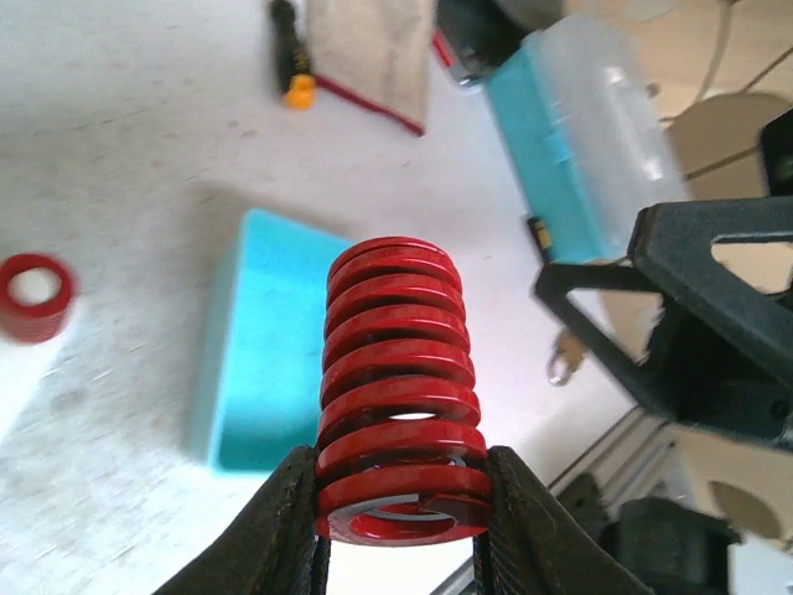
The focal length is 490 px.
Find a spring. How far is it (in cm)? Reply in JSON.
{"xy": [400, 443], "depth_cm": 7.9}
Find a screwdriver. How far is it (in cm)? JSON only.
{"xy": [293, 65], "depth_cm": 38.1}
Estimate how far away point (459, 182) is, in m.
0.514
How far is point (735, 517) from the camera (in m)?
0.627
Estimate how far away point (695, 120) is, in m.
0.592
